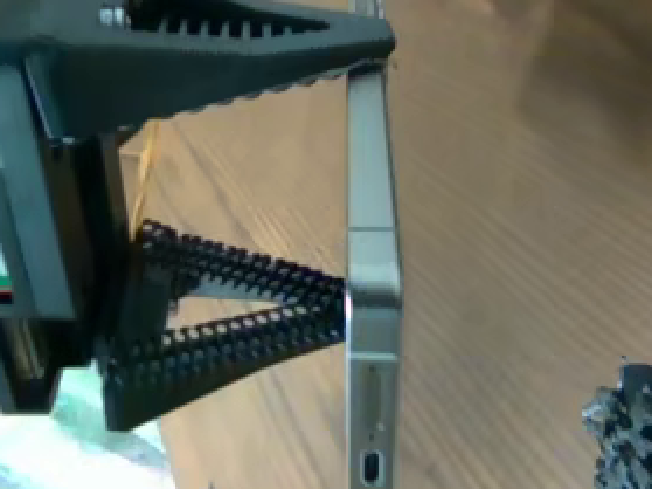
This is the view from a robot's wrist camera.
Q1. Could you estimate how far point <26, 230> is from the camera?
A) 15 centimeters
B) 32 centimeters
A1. A

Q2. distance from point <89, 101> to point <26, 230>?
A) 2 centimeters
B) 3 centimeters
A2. B

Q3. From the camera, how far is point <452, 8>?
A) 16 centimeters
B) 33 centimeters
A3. B

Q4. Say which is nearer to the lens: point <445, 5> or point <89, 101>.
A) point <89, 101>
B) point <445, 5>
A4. A

